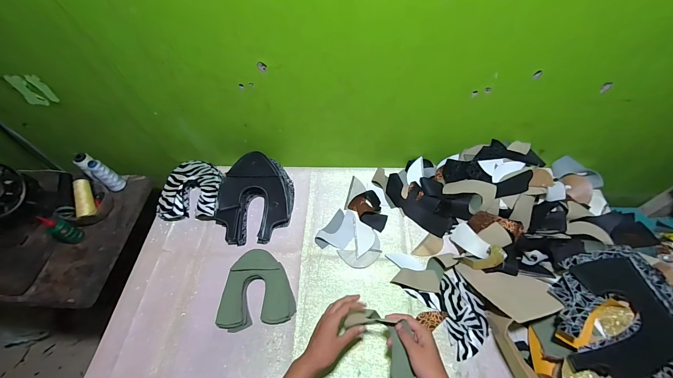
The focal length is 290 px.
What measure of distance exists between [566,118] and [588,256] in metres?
0.325

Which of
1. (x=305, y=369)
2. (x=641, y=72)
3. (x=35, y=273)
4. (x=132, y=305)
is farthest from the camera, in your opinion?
(x=35, y=273)

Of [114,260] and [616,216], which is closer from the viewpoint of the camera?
[616,216]

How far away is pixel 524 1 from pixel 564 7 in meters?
0.068

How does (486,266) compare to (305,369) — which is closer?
(305,369)

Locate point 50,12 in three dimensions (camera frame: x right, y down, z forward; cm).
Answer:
(-55.4, -34.2, 55.9)

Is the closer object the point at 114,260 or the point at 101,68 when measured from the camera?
the point at 101,68

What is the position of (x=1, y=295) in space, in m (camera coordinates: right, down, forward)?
(-0.858, 0.272, 0.739)

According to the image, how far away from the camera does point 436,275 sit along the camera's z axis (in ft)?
2.194

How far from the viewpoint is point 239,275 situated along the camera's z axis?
2.244 ft

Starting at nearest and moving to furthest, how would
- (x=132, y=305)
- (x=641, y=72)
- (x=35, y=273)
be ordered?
(x=641, y=72)
(x=132, y=305)
(x=35, y=273)

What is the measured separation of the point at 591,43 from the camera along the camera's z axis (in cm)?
52.9

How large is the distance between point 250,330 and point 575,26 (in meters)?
0.868

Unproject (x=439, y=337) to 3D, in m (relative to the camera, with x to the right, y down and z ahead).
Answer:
(0.220, 0.317, 0.616)

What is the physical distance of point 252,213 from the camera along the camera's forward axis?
2.616ft

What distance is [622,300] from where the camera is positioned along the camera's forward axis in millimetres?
508

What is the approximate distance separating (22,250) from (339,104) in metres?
0.931

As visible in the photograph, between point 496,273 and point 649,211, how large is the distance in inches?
25.23

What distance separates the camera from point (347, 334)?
1.711 feet

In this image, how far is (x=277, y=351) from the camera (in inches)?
24.33

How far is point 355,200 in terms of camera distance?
0.793 m

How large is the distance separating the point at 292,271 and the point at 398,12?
1.954 ft

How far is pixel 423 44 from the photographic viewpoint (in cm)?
57.4
